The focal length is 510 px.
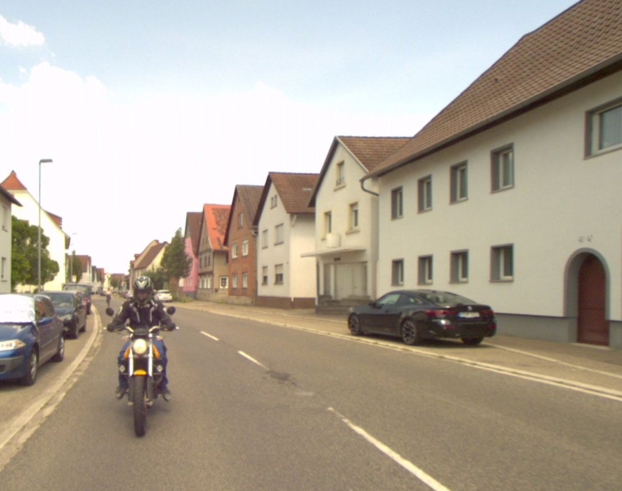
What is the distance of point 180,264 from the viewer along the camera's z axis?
5912 cm

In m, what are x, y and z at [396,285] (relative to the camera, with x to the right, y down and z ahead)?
(3.01, 1.67, 21.93)

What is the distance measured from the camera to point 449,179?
18817 mm

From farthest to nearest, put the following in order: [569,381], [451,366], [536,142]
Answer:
[536,142] > [451,366] > [569,381]

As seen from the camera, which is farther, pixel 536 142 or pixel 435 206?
pixel 435 206

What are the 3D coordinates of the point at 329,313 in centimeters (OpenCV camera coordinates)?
(61, 355, 2738)

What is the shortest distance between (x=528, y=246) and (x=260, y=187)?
33.0 m

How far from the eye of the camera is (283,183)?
3637 centimetres

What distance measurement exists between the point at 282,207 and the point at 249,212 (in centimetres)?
817

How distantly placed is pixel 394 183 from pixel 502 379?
13194 mm

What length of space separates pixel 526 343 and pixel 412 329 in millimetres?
3118

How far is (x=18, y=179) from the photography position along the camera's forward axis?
55.3 metres

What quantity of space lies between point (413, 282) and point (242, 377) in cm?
1231

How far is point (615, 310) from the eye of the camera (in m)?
13.0

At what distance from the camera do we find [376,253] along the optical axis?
23839 mm

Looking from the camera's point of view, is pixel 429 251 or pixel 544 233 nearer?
pixel 544 233

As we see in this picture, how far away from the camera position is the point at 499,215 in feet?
54.5

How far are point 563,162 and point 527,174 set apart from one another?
1178 mm

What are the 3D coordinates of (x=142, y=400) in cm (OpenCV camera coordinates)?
(-181, 166, 514)

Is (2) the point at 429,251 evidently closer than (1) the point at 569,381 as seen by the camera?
No

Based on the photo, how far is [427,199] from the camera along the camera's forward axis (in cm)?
2039

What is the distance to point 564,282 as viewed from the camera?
14.4 meters

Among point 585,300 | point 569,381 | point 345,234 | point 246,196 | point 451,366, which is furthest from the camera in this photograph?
point 246,196
